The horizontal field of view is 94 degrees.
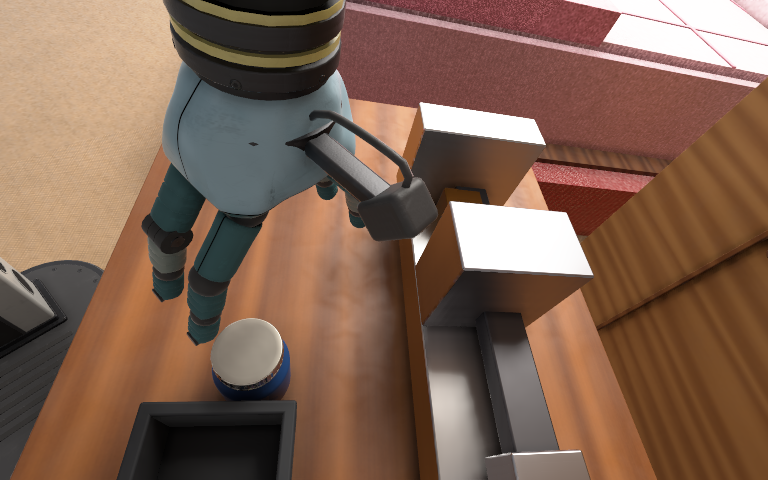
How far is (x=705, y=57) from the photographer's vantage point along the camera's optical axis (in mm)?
1191

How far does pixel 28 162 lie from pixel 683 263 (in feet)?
6.271

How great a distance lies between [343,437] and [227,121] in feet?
0.886

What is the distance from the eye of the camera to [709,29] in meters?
1.382

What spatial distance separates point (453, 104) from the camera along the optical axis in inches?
47.35

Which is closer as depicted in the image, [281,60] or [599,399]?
[281,60]

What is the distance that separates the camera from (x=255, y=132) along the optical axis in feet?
0.436

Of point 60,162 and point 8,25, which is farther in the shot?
point 8,25

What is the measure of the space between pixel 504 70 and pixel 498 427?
111.7 centimetres

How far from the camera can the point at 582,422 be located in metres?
0.348

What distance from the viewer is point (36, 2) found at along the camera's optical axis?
1726 millimetres

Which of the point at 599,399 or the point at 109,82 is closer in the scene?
the point at 599,399

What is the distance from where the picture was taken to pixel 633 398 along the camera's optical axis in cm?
84.0

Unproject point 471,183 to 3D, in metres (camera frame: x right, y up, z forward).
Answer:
(0.090, 0.058, 0.372)

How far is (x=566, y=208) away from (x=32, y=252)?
1.769 m

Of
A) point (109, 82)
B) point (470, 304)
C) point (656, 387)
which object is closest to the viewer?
point (470, 304)

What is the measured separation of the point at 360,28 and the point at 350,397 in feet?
3.235

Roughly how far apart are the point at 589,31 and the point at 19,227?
180.4cm

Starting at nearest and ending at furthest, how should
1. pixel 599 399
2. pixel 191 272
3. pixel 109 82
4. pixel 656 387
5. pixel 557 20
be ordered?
1. pixel 191 272
2. pixel 599 399
3. pixel 656 387
4. pixel 557 20
5. pixel 109 82

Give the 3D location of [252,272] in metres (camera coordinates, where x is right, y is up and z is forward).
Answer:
(-0.135, -0.033, 0.370)

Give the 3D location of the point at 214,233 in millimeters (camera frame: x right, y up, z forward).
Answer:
(-77, 3, 163)

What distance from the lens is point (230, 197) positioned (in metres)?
0.146

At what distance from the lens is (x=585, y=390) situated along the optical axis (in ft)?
1.207
